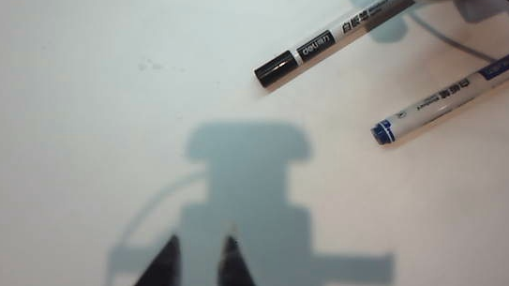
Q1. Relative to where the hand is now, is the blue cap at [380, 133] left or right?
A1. The answer is right.

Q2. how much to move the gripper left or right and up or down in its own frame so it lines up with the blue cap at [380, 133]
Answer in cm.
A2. The gripper should go 10.2 centimeters right and 9.5 centimeters down.

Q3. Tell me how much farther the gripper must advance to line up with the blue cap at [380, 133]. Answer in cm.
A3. Around 17.8 centimeters forward.

